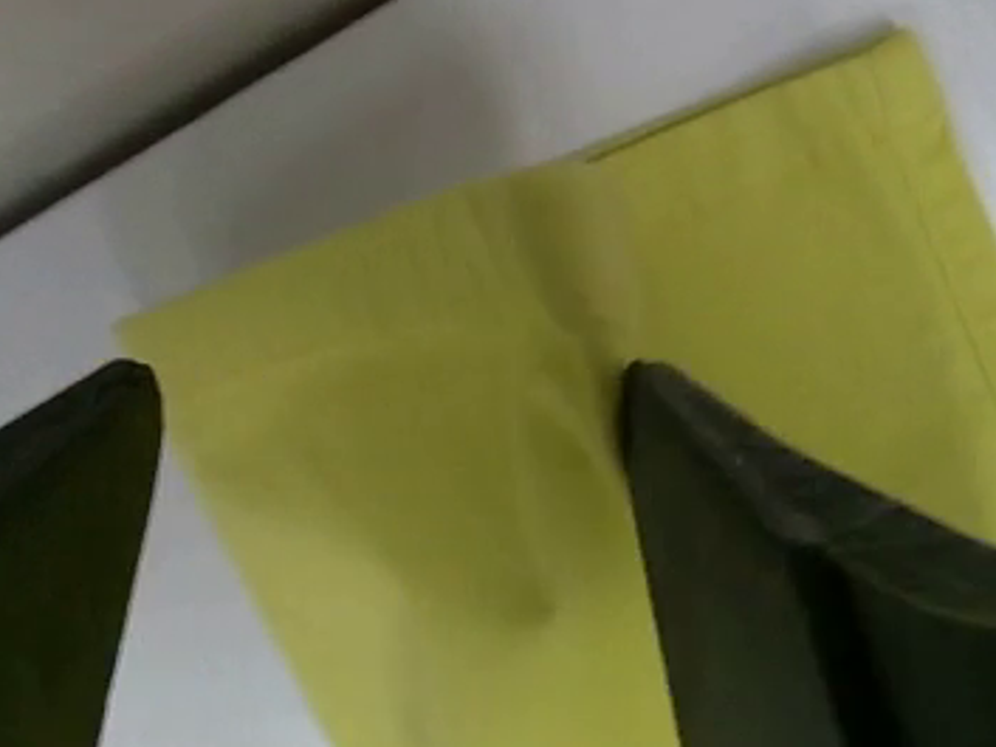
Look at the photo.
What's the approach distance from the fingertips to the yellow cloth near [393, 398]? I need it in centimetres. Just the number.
6.3
